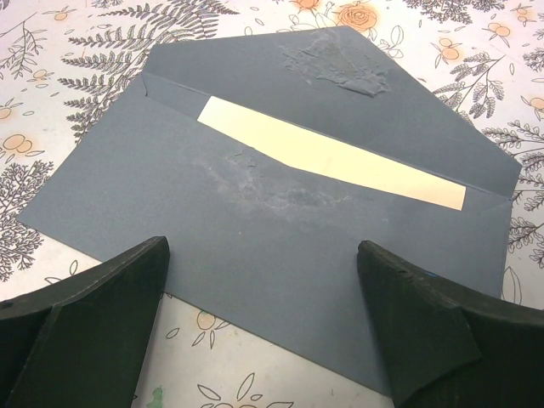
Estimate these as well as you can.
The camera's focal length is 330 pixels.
If the hand keeps moving straight where it points, how far until the fingertips are level with the envelope at (267, 166)? Measure in cm. Answer in JSON.
=> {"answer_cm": 4.5}
